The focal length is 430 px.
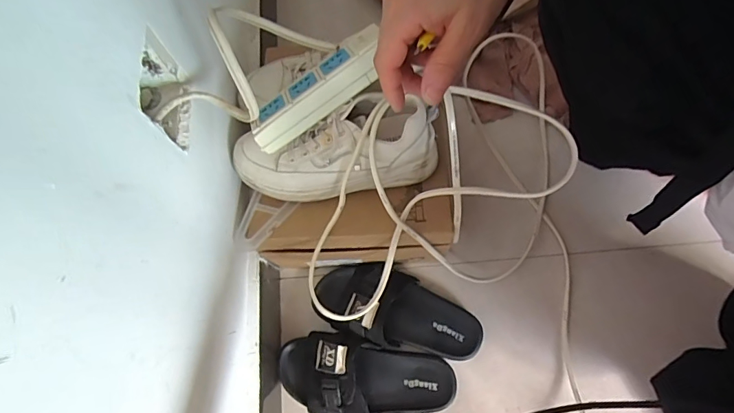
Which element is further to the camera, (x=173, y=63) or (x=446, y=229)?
(x=446, y=229)

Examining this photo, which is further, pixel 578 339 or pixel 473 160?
pixel 473 160

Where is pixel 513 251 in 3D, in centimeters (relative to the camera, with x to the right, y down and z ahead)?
(22.5, 6.9, 66.2)

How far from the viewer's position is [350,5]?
84.2 cm

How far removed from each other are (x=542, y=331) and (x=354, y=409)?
29.4cm

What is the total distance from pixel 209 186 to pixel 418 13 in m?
0.305

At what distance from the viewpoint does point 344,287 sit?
2.078 feet

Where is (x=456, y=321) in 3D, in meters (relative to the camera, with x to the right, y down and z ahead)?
(0.129, 0.166, 0.622)

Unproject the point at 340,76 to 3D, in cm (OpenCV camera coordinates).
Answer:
(-2.8, -13.7, 45.2)

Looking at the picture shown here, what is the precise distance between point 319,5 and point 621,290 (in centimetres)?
72.1

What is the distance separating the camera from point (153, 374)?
0.337 m

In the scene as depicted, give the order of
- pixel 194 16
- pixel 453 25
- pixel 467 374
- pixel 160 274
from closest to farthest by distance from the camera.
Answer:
pixel 453 25 < pixel 160 274 < pixel 194 16 < pixel 467 374

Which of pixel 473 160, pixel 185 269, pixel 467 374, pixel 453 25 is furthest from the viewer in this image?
pixel 473 160

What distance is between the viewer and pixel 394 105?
1.125 ft

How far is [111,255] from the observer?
30.0 cm

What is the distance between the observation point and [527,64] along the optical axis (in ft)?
2.404

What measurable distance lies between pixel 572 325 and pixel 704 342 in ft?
0.593

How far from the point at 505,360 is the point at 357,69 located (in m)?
0.453

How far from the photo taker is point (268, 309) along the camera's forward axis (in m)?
0.616

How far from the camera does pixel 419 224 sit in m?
0.528

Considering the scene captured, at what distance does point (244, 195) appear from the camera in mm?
553

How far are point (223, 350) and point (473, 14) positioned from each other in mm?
412

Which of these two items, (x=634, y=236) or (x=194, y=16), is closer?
(x=194, y=16)
